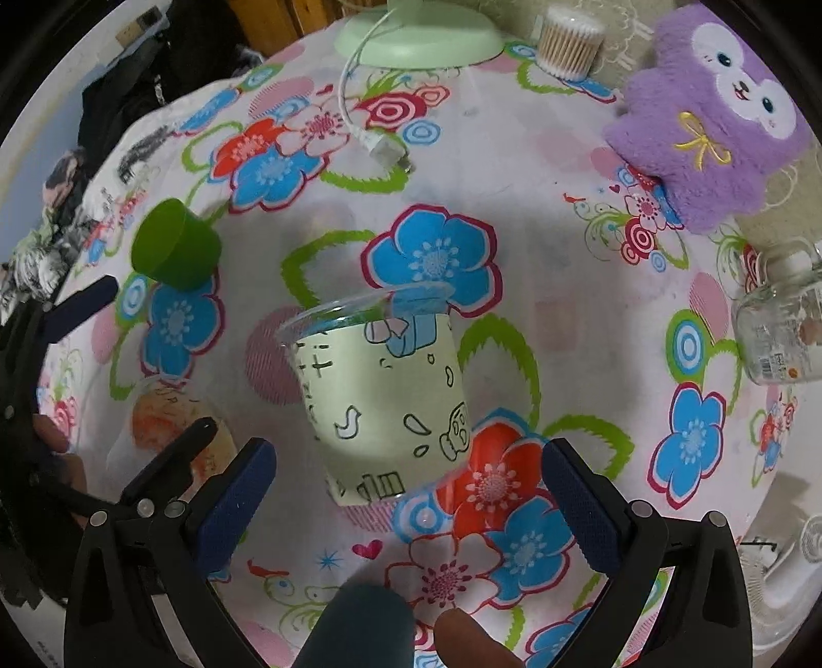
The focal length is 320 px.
> Quick one: is the paper cup at (375, 363) under 0.1 m wide? Answer yes or no.
yes
> Tell me how far it is between the paper cup at (375, 363) and the small green cup at (175, 246). Use metres. Round it.
0.14 m
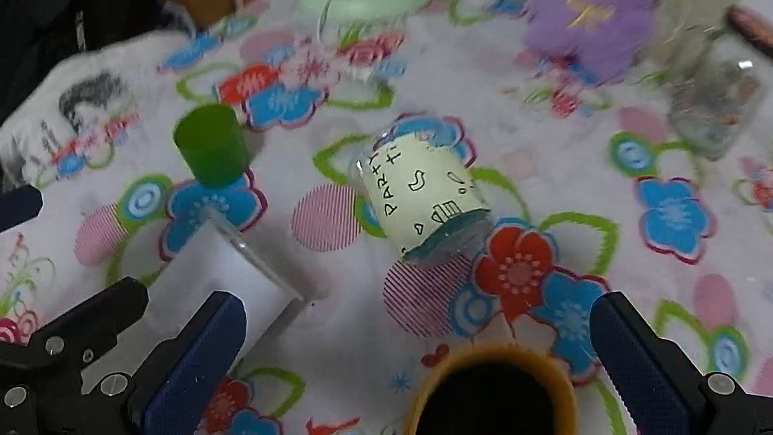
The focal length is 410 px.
> Quick one: is the pale yellow label at (419, 184) under 0.02 m wide? Answer yes or no.
no
> Tell me how far it is between the small green cup at (211, 130) and the pale yellow label at (419, 184). Use metres. Round it.
0.18 m
